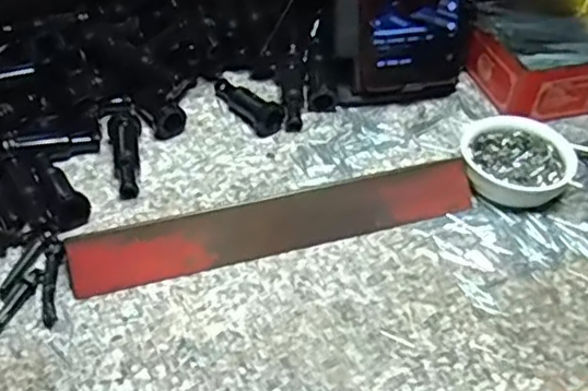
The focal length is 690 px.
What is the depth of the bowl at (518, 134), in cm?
46.7
